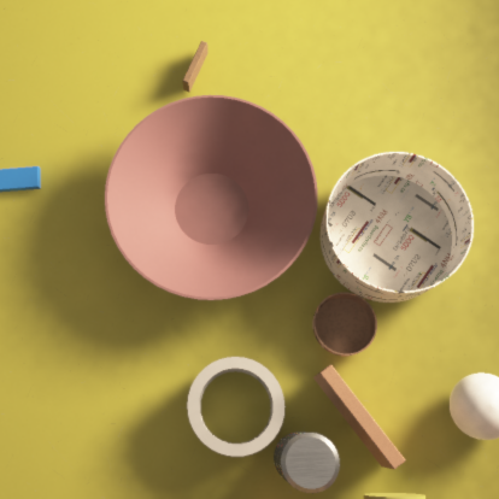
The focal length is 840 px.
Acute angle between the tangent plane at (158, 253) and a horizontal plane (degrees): 41
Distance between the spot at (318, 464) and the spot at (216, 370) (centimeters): 15.5
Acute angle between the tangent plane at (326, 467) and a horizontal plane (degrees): 0
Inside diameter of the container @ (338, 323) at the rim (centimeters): 6.4
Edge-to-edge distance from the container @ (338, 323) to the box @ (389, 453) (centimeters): 1.8
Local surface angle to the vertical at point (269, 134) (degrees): 49
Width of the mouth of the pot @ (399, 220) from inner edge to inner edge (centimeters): 14.7
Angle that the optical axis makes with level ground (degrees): 78
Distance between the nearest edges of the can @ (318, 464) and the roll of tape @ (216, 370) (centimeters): 0.8
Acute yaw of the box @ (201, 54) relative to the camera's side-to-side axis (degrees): 67
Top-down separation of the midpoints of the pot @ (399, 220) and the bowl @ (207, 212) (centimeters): 19.9
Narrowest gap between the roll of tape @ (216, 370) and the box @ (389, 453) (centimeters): 4.0
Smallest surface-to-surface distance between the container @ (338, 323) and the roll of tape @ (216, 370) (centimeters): 6.3
